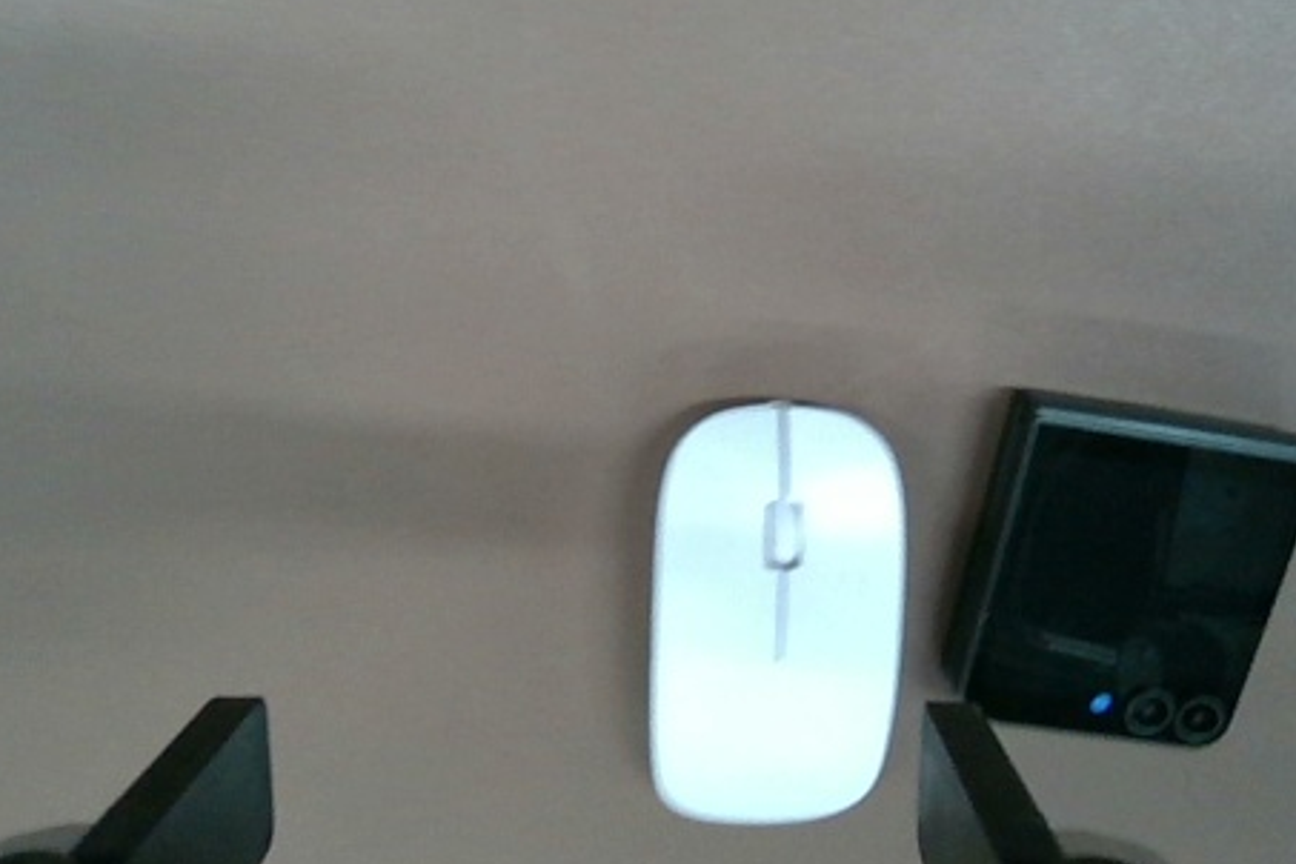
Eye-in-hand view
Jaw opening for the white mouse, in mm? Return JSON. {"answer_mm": 57}
